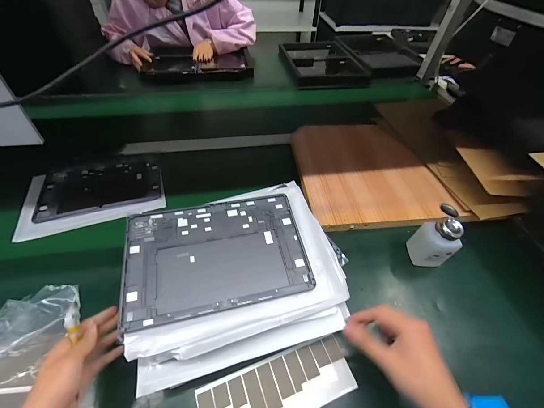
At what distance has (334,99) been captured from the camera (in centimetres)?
125.6

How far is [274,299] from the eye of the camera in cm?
34.0

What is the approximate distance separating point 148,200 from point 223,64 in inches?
32.26

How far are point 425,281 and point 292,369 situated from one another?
0.953 feet

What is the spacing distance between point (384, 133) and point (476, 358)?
0.567 meters

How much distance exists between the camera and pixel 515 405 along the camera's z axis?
36.0cm

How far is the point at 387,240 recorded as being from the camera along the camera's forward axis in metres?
0.527

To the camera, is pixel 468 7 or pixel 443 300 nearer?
pixel 443 300

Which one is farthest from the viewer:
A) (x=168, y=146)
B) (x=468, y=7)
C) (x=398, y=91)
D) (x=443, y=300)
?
(x=398, y=91)

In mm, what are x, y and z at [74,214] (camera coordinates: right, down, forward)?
(-421, 22, 537)

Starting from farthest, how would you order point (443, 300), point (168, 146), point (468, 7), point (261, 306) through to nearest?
1. point (468, 7)
2. point (168, 146)
3. point (443, 300)
4. point (261, 306)

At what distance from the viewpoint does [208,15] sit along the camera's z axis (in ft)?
3.559

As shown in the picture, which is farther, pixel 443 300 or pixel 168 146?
pixel 168 146

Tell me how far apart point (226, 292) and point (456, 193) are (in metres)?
0.541

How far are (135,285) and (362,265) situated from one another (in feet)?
1.307

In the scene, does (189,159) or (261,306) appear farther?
(189,159)

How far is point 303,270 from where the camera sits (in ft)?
1.206

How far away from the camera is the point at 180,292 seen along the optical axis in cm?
33.7

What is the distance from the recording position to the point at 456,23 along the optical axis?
917mm

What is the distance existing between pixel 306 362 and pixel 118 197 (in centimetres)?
51.8

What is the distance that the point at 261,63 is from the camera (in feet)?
4.323

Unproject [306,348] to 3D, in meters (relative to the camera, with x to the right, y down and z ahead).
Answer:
(0.053, 0.225, 0.393)

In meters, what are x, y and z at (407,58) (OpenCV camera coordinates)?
(0.617, -0.662, 1.143)
